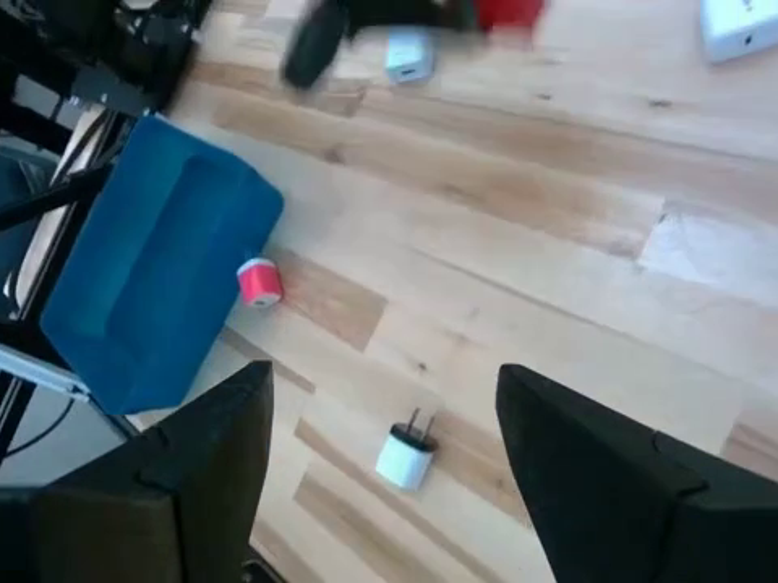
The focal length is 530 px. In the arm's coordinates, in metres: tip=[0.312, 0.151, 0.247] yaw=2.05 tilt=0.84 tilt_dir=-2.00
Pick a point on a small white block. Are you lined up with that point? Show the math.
Small white block: at (746, 25)
Spot straight below the gripper: (598, 420)
Offset right in the image: about 0.107 m
Offset up in the image: about 0.216 m
Image right, in the arm's axes = (cos(yaw), sin(yaw)) = (cos(2.05), sin(2.05)) = (-0.461, 0.887)
Image up, in the arm's axes = (-sin(yaw), cos(yaw)) = (-0.887, -0.461)
Move = offset right * image right + offset up * image up = 0.107 * (-0.461, 0.887) + 0.216 * (-0.887, -0.461) = (-0.241, -0.005) m
New position = tip + move = (0.312, 0.151) + (-0.241, -0.005) = (0.071, 0.146) m
Distance to move = sqrt((-0.241)^2 + (-0.005)^2) = 0.241 m
Lined up (within 0.02 m)? 0.241 >= 0.02, so no
